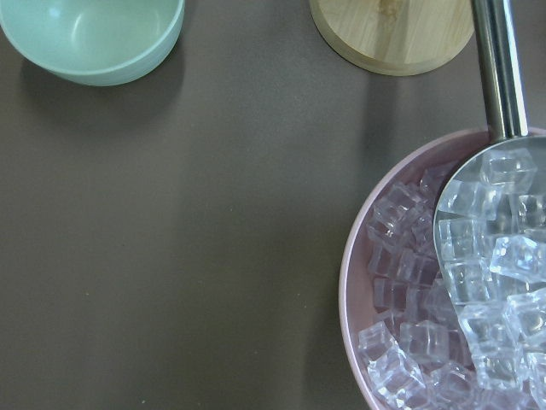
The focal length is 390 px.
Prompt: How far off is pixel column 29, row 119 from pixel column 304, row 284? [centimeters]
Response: I get 26.4 cm.

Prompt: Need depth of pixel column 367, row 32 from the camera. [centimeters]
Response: About 33.7 cm from the camera.

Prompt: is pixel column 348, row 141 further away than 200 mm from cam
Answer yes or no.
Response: yes

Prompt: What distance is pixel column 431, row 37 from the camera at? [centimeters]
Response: It's 33.9 cm away.

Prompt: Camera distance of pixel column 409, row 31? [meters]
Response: I'd estimate 0.339 m.

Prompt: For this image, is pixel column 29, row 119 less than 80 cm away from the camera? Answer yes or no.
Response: yes

